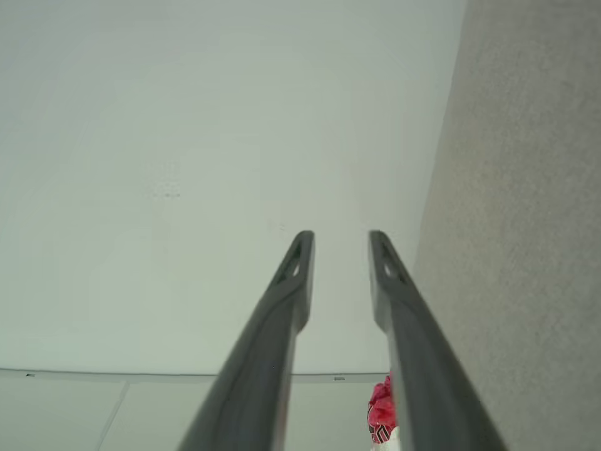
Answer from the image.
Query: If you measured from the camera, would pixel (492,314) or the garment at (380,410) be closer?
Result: pixel (492,314)
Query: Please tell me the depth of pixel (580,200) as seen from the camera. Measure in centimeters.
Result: 13.3cm
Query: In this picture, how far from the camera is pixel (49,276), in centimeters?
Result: 85.4cm
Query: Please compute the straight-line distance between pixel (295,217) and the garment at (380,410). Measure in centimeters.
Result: 43.6cm
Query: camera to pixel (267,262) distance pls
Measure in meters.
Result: 0.790m
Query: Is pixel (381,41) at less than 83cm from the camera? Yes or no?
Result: yes
